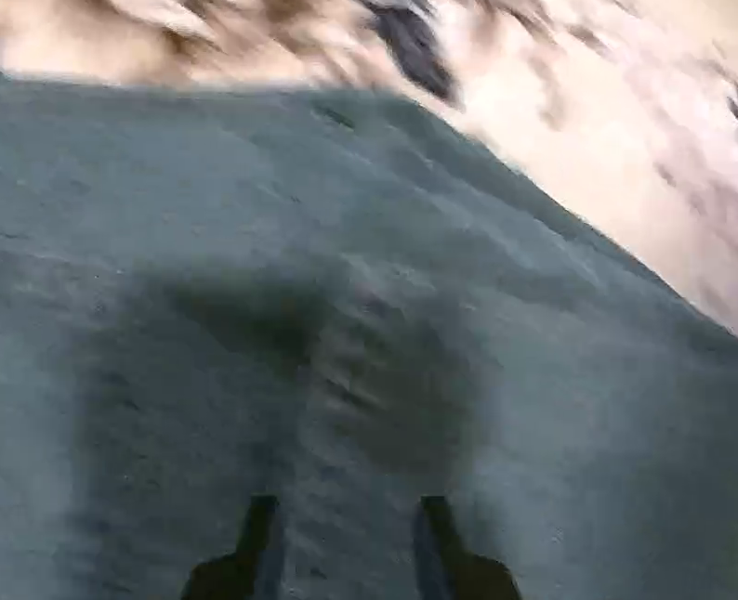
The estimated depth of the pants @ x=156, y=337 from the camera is 15 cm.
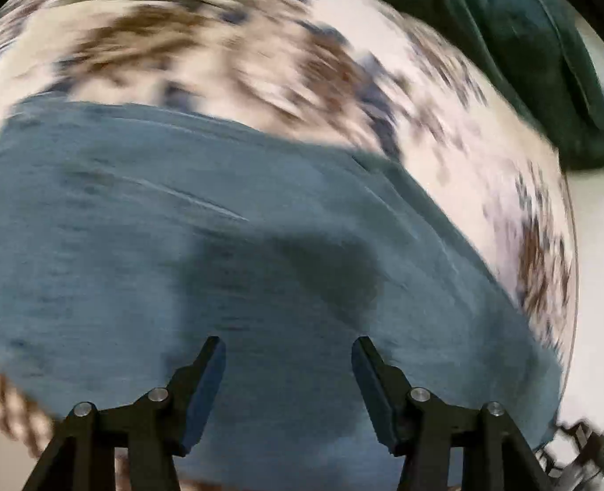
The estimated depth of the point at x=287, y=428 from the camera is 14 cm.
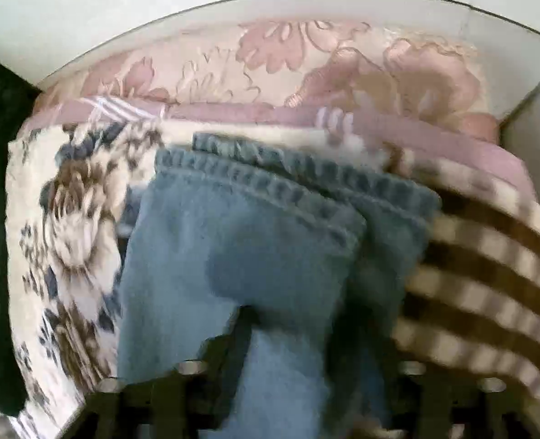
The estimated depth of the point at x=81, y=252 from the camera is 18 cm.
